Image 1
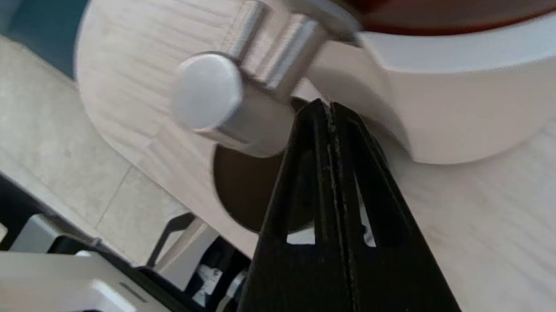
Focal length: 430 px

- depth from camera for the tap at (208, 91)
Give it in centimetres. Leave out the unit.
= 12.5
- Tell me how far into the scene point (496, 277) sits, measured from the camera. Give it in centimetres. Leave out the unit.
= 30.7
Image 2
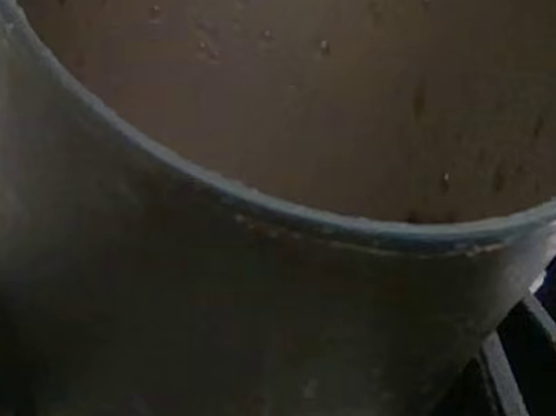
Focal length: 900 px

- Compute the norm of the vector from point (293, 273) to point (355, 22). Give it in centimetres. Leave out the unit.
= 8.1
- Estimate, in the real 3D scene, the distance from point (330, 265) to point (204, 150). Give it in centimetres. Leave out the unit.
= 9.3
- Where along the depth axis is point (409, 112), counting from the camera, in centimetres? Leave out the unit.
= 15.6
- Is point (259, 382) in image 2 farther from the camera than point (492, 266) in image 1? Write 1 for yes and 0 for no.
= 0
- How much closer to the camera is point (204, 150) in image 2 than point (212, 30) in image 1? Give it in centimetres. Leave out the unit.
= 26.3
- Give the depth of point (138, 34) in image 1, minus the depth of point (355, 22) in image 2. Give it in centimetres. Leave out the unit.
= 31.8
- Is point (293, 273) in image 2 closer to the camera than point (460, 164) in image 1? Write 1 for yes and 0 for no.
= 1
